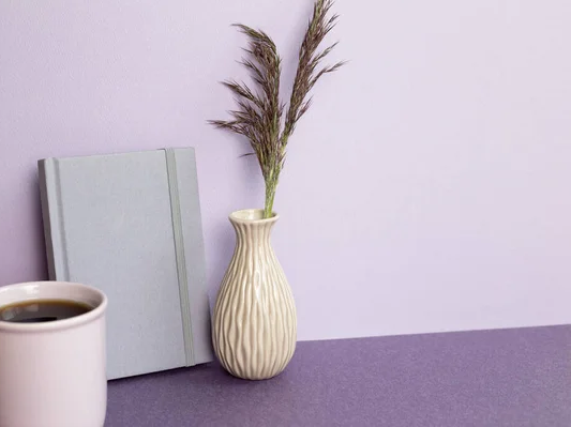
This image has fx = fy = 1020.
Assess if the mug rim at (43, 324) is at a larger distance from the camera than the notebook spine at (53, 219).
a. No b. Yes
a
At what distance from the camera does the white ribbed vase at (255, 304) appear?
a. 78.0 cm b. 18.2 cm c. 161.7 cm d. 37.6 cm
a
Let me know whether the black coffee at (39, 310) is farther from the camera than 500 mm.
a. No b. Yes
b
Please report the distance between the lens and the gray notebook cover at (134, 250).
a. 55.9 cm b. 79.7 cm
b
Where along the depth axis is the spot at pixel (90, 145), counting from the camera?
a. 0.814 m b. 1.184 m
a
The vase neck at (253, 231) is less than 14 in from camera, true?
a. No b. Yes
a
